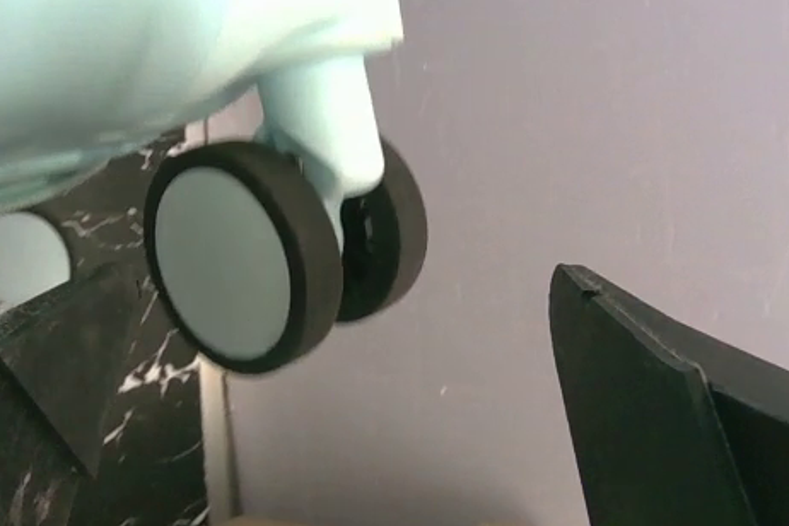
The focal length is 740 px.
> Would the gripper miss the black wheel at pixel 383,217 by more than 3.5cm if it went straight ahead? (Y/N)
N.
> Does a move to the right take the gripper away from the caster wheel at pixel 0,260? (Y/N)
Y.
> Looking at this image, if the gripper moves 5cm forward, will the fingertips stop short of the caster wheel at pixel 0,260? (Y/N)
Y.
> Is the black wheel at pixel 383,217 farther from the camera than the caster wheel at pixel 0,260? Answer farther if so, closer if not.
closer
